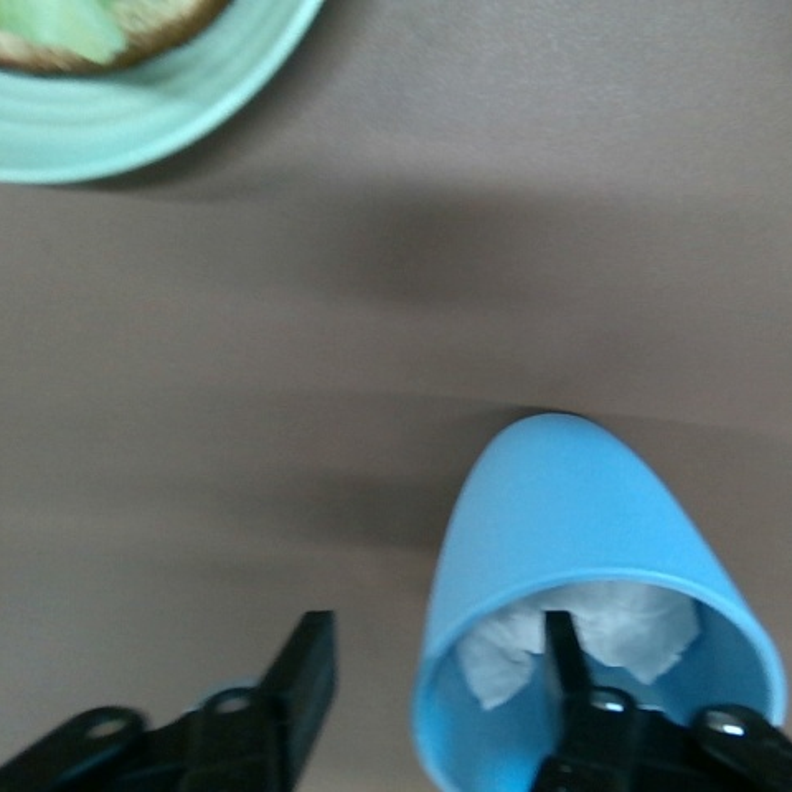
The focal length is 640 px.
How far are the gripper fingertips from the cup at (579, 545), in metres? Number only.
0.058
